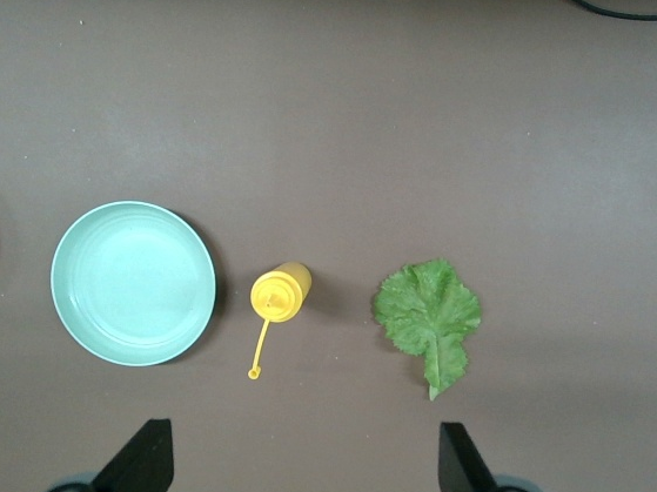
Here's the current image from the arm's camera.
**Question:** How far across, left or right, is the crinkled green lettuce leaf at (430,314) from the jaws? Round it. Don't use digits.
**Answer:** Twelve centimetres to the right

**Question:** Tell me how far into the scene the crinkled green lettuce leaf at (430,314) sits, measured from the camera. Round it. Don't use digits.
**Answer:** Fifty-five centimetres

